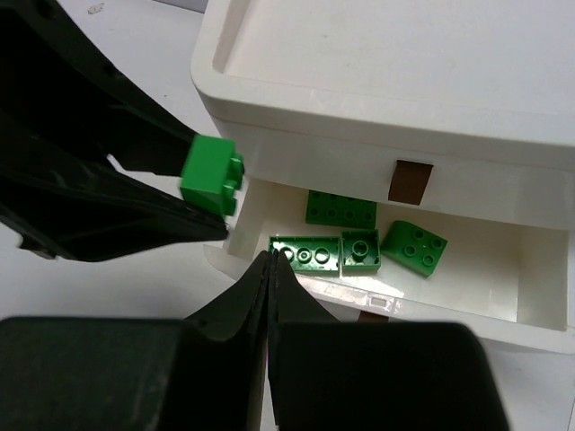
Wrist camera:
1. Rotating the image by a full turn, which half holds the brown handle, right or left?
right
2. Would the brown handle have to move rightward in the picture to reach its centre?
no
